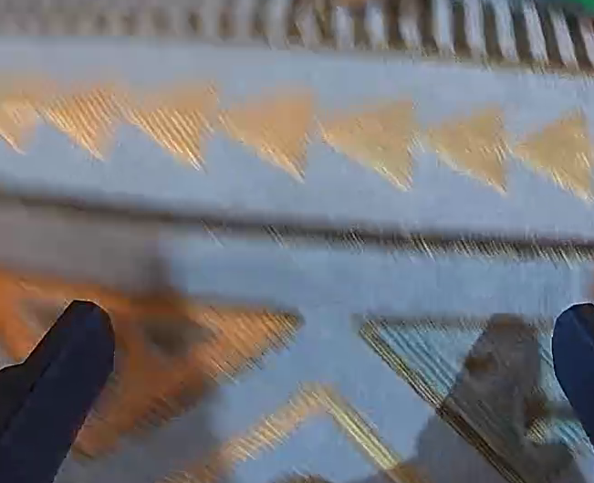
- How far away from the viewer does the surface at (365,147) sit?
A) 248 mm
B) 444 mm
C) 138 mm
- C
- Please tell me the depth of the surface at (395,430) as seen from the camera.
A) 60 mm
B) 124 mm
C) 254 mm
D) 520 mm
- B
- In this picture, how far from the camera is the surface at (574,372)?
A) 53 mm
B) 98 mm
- B
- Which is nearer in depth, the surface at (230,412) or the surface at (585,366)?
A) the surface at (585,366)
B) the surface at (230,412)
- A
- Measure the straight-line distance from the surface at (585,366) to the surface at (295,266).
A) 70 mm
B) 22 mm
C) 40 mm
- A
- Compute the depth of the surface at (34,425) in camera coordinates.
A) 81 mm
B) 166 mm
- A
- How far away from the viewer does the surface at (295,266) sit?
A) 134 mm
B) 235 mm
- A
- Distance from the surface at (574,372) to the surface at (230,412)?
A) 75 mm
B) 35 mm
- A
